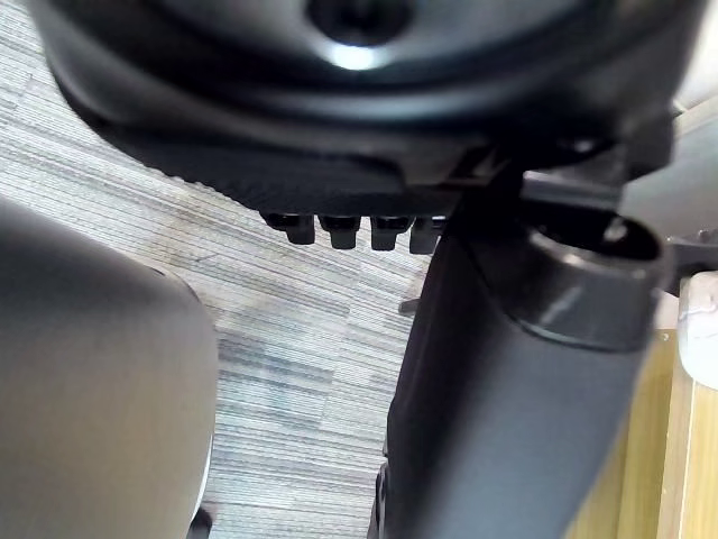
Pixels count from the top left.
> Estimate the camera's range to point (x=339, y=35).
The camera is 0.037 metres from point (x=339, y=35).
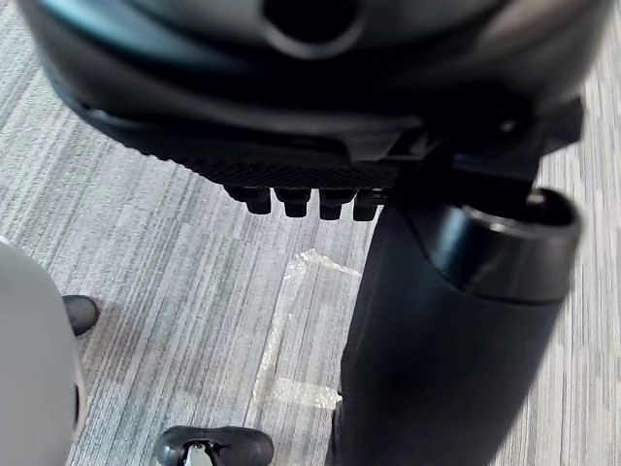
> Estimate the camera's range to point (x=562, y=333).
The camera is 0.802 metres from point (x=562, y=333).
